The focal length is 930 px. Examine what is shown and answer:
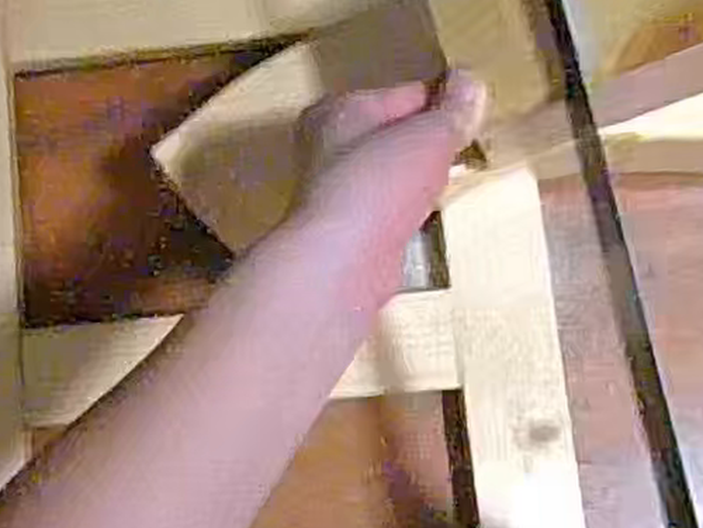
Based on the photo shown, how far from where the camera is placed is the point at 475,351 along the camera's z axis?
0.548 metres

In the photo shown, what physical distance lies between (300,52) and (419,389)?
203 mm

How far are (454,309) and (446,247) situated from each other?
3.7cm

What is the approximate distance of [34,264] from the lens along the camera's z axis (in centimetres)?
54.6

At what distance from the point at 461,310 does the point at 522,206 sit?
69 mm

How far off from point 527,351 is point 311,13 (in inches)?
9.69

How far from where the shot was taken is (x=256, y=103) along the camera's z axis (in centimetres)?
49.1

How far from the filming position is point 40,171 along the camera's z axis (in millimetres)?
556

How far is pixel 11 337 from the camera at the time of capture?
1.751 feet

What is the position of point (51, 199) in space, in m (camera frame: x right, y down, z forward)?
(-0.186, -0.040, 0.555)

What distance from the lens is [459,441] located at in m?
0.550

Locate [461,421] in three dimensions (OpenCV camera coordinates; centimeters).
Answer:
(6.2, 9.2, 54.8)

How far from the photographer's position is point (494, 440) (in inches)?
21.33

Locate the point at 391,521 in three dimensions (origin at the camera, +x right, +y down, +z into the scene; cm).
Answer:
(2.2, 15.1, 54.6)

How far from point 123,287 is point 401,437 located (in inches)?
7.42

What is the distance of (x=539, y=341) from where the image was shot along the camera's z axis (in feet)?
1.796

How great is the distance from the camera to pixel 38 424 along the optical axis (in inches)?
19.96
